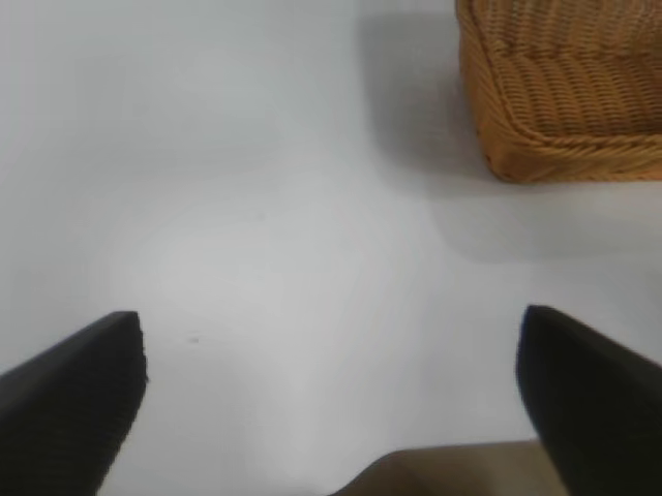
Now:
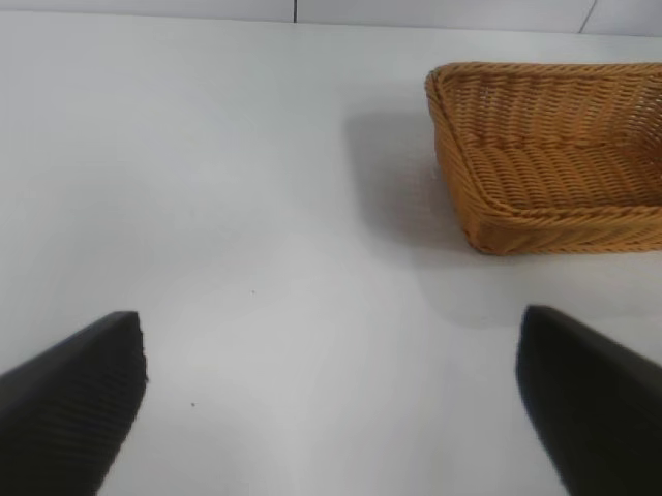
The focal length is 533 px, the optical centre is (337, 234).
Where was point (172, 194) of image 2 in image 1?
[166, 109]
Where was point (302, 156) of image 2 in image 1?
[309, 65]
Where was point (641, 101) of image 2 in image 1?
out of view
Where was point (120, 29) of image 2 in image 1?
out of view
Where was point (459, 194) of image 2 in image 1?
[484, 116]
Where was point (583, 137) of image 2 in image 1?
[626, 46]
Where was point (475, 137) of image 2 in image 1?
[504, 45]
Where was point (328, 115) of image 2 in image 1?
[339, 15]
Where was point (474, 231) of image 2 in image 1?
[497, 158]
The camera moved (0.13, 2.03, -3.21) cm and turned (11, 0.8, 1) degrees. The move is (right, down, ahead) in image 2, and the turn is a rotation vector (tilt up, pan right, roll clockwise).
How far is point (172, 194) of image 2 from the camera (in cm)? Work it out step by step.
Match in image 1: (166, 109)
Lens distortion: small
With the camera's turn undone = (166, 109) rotated by (-11, -0.8, -1) degrees = (161, 216)
Shift in y = 216 − 194 = 22 px
Pixels from centre = 216 − 234 = -18 px
Depth = (focal length × move down − pixels from centre × move ahead) / shift = (533 × 2.03 − (-18) × (-3.21)) / 22 = (1081.99 − 57.78) / 22 = 1024.21 / 22 = 46.6 cm
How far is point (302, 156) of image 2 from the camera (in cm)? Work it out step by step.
Match in image 1: (309, 65)
Lens distortion: small
With the camera's turn undone = (309, 65) rotated by (-11, -0.8, -1) degrees = (301, 173)
Shift in y = 173 − 156 = 17 px
Pixels from centre = 173 − 234 = -61 px
Depth = (focal length × move down − pixels from centre × move ahead) / shift = (533 × 2.03 − (-61) × (-3.21)) / 17 = (1081.99 − 195.81) / 17 = 886.18 / 17 = 52.1 cm
